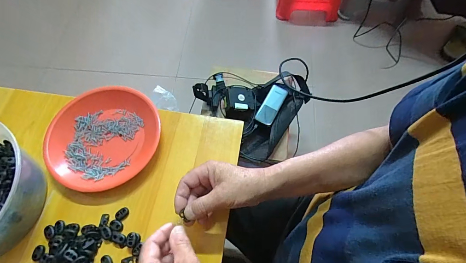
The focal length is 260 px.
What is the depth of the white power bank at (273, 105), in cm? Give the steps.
Edge pixels: (280, 87), (261, 123)
True size ≈ 12.0 cm
Apparent size = sqrt((280 - 261)^2 + (123 - 87)^2) = 41 px
Depth = focal length * true size / apparent size = 260 * 12.0 / 41 = 76.1 cm
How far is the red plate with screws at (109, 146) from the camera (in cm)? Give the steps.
Edge pixels: (44, 138), (160, 138)
True size ≈ 20.4 cm
Apparent size = 160 - 44 = 116 px
Depth = focal length * true size / apparent size = 260 * 20.4 / 116 = 45.7 cm
